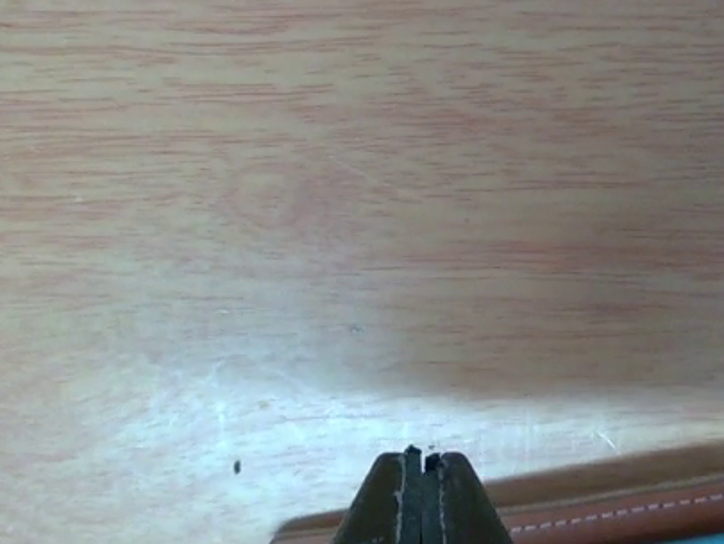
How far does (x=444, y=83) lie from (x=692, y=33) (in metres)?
0.05

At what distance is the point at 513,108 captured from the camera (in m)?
0.13

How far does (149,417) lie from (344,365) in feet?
0.15

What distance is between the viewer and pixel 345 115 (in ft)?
0.45

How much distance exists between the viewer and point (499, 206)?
0.14 metres

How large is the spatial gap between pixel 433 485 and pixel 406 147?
73 mm

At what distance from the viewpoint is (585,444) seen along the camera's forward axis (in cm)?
14.0

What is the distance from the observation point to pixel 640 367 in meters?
0.14

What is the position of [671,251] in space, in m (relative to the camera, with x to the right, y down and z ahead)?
(0.059, -0.004, 0.130)

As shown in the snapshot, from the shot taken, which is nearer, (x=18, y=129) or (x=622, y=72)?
(x=622, y=72)

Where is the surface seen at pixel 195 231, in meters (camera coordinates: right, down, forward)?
(-0.034, -0.008, 0.148)

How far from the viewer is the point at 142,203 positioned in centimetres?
14.9

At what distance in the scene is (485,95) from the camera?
0.13 m

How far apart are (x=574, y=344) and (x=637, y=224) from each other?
2.6 centimetres

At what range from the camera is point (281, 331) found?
0.485ft

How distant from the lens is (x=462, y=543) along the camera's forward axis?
6.7 centimetres

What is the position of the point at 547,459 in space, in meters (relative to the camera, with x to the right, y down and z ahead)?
(0.038, 0.038, 0.142)

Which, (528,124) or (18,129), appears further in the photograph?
(18,129)

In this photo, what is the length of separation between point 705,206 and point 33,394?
146mm

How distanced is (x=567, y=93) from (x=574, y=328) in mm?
45
